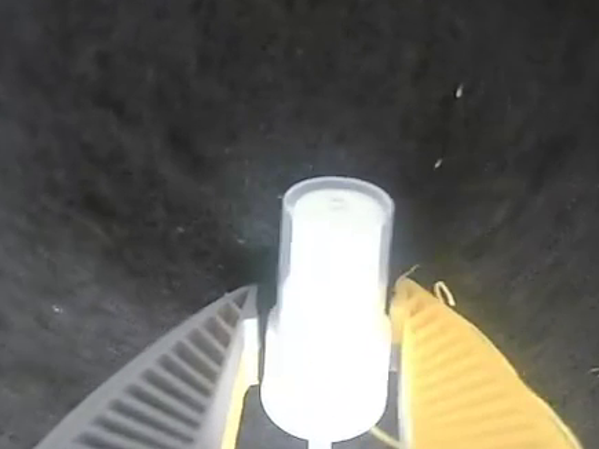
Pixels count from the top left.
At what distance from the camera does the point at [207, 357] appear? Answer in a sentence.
Relative to the camera, the point at [207, 357] sits at a depth of 10cm.
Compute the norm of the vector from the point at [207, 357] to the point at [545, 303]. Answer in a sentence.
Going straight from the point at [207, 357] to the point at [545, 303] covers 7cm.
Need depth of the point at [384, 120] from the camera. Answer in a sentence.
From where the picture was taken, the point at [384, 120] is about 10cm away.
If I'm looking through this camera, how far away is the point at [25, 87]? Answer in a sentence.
The photo places the point at [25, 87] at a depth of 9cm.
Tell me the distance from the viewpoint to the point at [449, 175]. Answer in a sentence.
The range from the camera to the point at [449, 175] is 11cm.
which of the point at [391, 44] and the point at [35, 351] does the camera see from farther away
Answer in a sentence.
Of the point at [391, 44] and the point at [35, 351], the more remote from the camera is the point at [35, 351].
